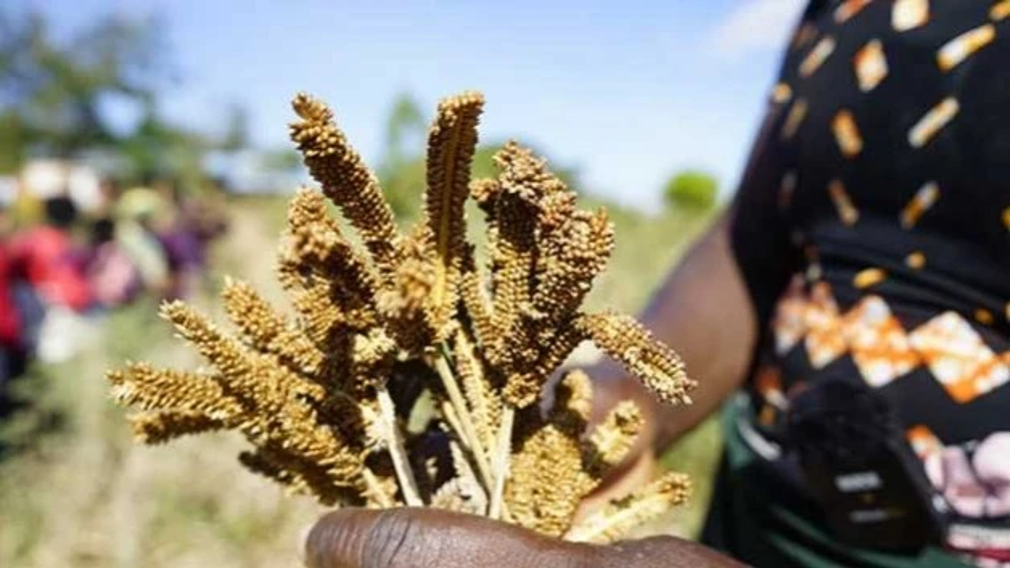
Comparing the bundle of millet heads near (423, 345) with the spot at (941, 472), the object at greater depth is the spot at (941, 472).
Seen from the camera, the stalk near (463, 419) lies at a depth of 77.2 centimeters.
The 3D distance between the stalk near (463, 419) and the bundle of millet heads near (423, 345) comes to 3.5 centimeters.
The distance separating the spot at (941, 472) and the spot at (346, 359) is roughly 28.8 centimeters.
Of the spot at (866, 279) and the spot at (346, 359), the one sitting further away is the spot at (866, 279).
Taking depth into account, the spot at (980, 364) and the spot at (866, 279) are 8.6 centimeters apart.
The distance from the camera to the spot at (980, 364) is 87.7 centimeters.
